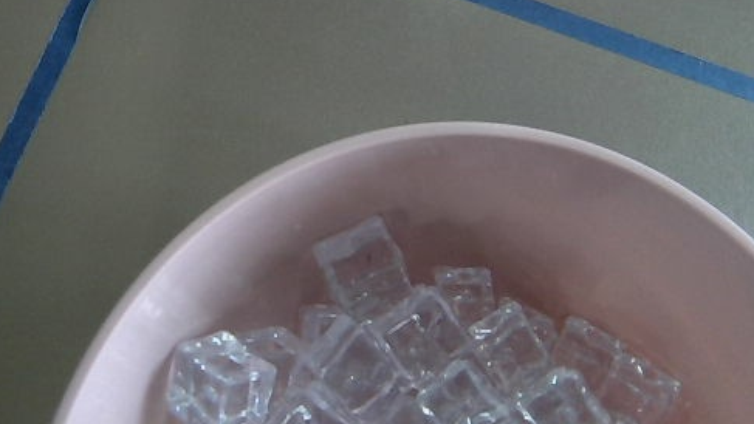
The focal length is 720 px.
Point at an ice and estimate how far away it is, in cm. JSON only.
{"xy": [361, 259], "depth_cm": 22.7}
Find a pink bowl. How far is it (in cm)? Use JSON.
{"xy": [587, 234], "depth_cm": 20.6}
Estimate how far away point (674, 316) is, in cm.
20.7
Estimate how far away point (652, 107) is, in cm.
28.7
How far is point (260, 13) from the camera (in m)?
0.286
